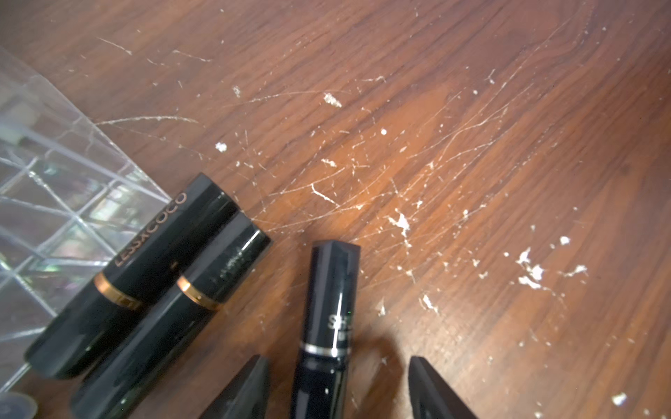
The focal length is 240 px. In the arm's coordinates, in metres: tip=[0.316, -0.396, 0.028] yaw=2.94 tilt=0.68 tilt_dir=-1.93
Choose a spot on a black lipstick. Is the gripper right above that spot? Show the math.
Black lipstick: at (320, 377)
Going straight down, the gripper lands at: (336, 361)
Offset right in the picture ≈ -0.007 m
Offset up in the picture ≈ 0.000 m
Picture right, in the arm's axes = (cos(yaw), sin(yaw)) = (cos(2.94), sin(2.94)) = (-0.980, 0.200)
Picture up, in the arm's axes = (-sin(yaw), cos(yaw)) = (-0.200, -0.980)
Move = offset right * picture right + offset up * picture up = -0.007 * (-0.980, 0.200) + 0.000 * (-0.200, -0.980) = (0.007, -0.001) m
Goal = tip + move = (0.316, -0.396) + (0.007, -0.001) = (0.323, -0.397) m
Length of the move = sqrt(0.007^2 + (-0.001)^2) = 0.007 m
Lined up (within 0.02 m)? 0.007 < 0.02, so yes
